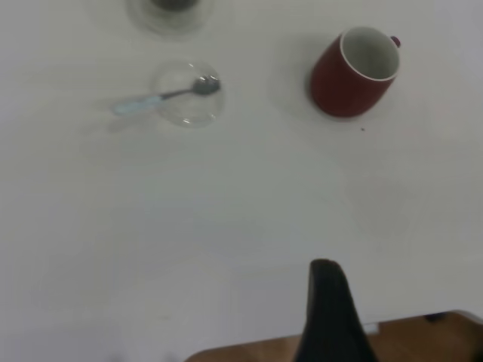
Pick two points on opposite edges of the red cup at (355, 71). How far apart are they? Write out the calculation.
Real span ~ 8.4 cm
Edges: (327, 50), (384, 92)
Span in the image = sqrt((384 - 327)**2 + (92 - 50)**2) = 71 px
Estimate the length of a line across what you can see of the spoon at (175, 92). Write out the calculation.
Real span ~ 13.3 cm
Edges: (111, 109), (220, 82)
Span in the image = sqrt((220 - 111)**2 + (109 - 82)**2) = 112 px
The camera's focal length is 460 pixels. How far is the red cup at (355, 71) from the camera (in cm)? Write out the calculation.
Distance from the camera = focal length * real span / span in the image = 460 * 8.4 / 71 = 54.4 cm
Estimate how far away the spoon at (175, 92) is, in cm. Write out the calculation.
Distance from the camera = focal length * real span / span in the image = 460 * 13.3 / 112 = 54.6 cm
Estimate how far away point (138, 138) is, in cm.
51.2
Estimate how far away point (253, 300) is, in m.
0.48
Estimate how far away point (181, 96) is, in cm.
54.6
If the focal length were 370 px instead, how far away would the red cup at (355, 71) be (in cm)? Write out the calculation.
Distance from the camera = focal length * real span / span in the image = 370 * 8.4 / 71 = 43.8 cm
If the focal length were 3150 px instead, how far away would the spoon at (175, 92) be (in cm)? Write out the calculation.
Distance from the camera = focal length * real span / span in the image = 3150 * 13.3 / 112 = 374.1 cm
